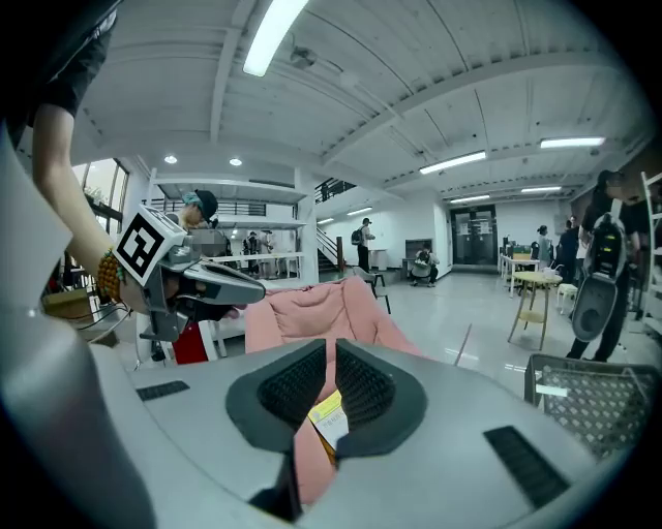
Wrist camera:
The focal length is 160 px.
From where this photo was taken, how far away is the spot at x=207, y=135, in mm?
1586 mm.
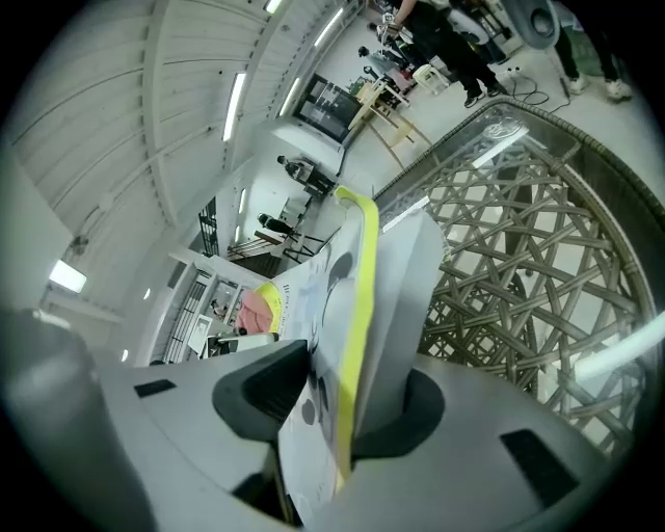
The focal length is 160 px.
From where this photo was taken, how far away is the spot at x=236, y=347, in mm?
198 mm.
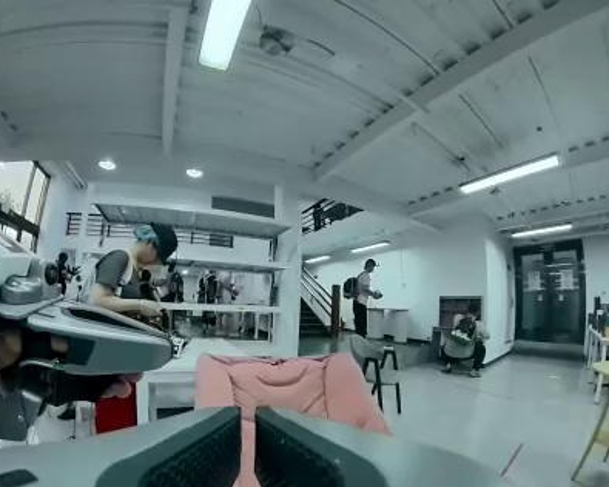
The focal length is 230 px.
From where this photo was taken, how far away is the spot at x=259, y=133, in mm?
2572 mm.
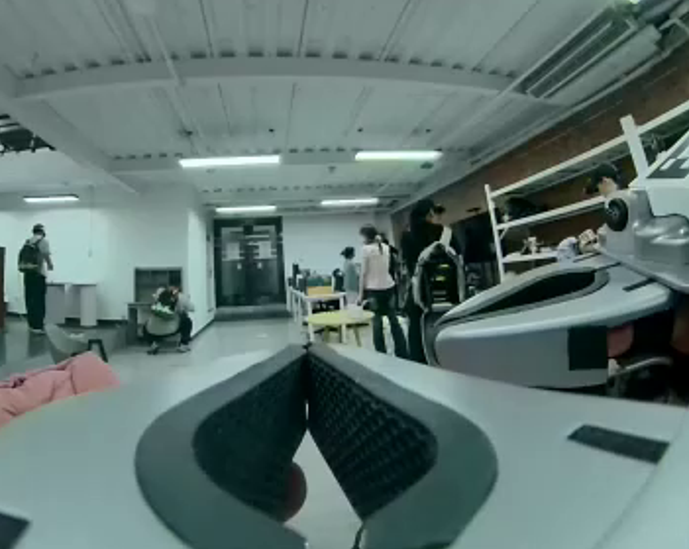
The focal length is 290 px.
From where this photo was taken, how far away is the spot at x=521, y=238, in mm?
3618 mm.
